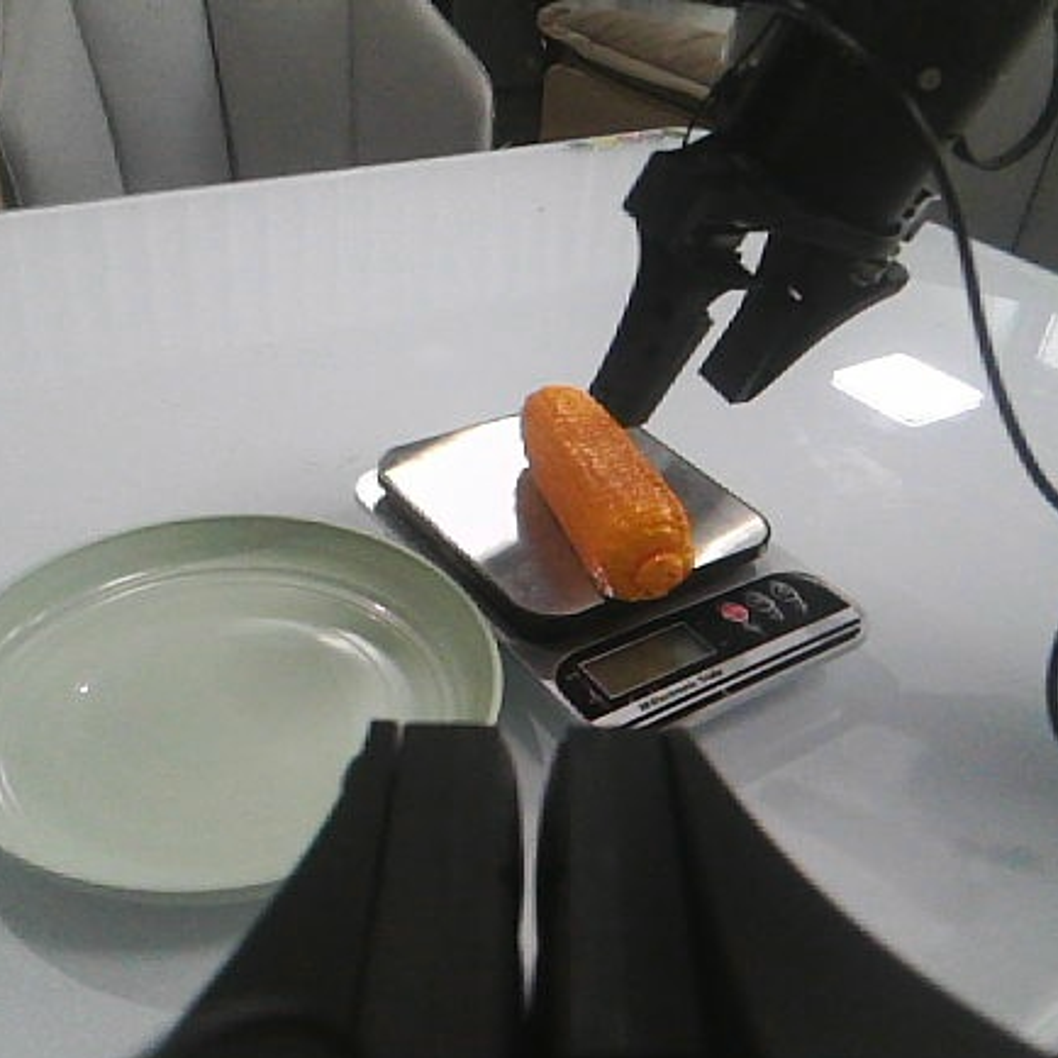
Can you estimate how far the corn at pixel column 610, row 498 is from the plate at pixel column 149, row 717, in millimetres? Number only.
190

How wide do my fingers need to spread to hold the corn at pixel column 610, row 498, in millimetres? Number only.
43

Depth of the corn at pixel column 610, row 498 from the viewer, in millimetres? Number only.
463

